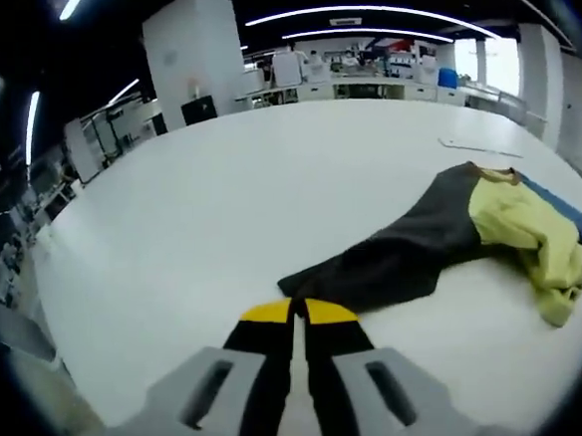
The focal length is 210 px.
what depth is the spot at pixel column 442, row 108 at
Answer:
652 mm.
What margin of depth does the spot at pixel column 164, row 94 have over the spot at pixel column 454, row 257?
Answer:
1925 mm.
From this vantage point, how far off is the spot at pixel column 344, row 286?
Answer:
150 mm.
